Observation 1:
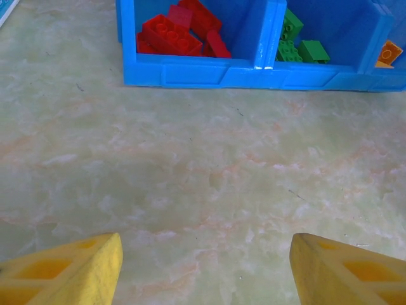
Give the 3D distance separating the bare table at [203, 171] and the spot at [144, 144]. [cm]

7.0 cm.

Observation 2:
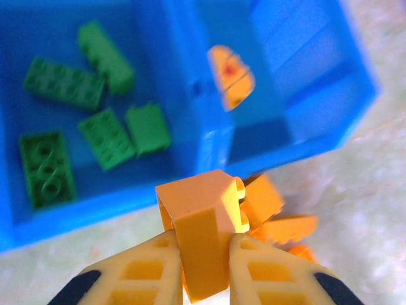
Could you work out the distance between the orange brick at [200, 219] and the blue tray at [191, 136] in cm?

11.0 cm.

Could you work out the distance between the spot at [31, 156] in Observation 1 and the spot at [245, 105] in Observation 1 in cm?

24.6 cm.

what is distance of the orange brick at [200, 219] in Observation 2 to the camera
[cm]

7.7 cm.

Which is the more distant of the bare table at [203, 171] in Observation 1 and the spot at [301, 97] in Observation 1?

The spot at [301, 97] in Observation 1.

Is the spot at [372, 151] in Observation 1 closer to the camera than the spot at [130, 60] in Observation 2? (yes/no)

No.

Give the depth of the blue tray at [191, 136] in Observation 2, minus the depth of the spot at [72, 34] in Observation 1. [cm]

-13.0 cm.

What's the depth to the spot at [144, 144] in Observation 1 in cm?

26.7 cm.

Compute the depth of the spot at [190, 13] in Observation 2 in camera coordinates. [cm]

17.4 cm.

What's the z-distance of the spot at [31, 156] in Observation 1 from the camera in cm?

23.3 cm.

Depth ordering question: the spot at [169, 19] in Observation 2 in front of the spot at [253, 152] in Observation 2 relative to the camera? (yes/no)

Yes.

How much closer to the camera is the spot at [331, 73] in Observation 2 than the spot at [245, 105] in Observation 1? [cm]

9.1 cm.

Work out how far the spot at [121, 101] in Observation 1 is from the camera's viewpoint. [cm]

28.5 cm.

